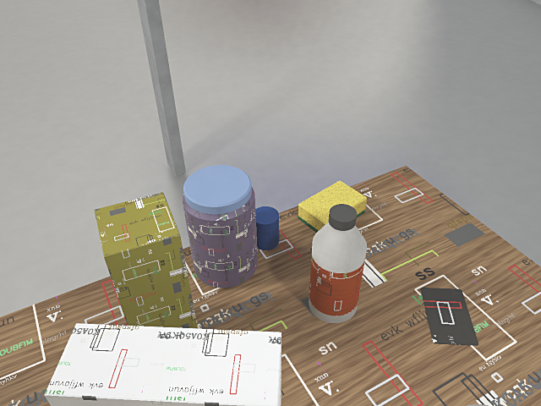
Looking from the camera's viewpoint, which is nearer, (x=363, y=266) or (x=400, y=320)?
(x=363, y=266)

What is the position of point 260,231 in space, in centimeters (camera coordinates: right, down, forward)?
(-1.4, 4.0, 66.9)

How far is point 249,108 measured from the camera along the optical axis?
2.37m

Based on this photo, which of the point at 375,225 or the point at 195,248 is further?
the point at 375,225

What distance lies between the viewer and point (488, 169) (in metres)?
1.95

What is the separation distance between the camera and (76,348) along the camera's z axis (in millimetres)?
348

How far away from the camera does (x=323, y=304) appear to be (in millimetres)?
577

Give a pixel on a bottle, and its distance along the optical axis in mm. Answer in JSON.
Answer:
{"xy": [336, 266], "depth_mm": 527}

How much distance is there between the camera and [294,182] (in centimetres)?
190.3

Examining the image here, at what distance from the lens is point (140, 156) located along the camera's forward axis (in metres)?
2.06

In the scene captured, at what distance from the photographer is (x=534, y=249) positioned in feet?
5.25

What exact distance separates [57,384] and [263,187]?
1569 mm

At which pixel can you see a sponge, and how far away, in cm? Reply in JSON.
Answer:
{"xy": [325, 200], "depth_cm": 72.8}

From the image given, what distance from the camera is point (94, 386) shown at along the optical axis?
325mm

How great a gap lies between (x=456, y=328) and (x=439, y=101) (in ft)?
6.65

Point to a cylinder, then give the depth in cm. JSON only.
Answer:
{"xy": [267, 227], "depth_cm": 66.3}

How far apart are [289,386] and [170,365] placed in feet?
0.76

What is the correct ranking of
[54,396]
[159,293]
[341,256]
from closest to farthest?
[54,396] < [159,293] < [341,256]

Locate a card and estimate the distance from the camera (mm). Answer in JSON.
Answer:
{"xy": [448, 316], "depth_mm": 597}

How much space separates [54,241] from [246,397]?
1.53 meters

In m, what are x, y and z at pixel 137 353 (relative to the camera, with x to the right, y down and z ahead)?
(-0.097, 0.109, 0.345)
